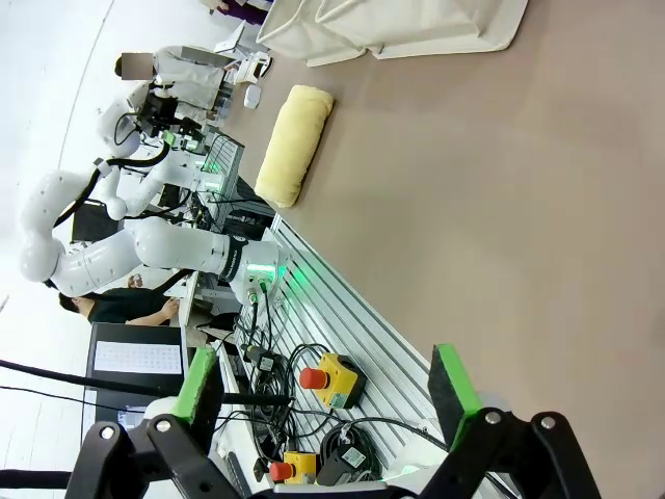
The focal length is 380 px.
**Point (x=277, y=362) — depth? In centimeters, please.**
Point (x=277, y=362) sits about 91.8 centimeters away.

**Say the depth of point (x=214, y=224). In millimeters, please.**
The camera is 2111 millimeters from point (x=214, y=224).

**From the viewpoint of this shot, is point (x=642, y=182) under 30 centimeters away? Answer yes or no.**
Yes.

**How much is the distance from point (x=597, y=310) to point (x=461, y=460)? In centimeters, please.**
Somewhere around 19.9 centimeters.

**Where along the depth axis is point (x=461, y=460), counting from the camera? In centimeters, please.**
8.4 centimeters.

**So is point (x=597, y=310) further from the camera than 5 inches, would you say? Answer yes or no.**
Yes.

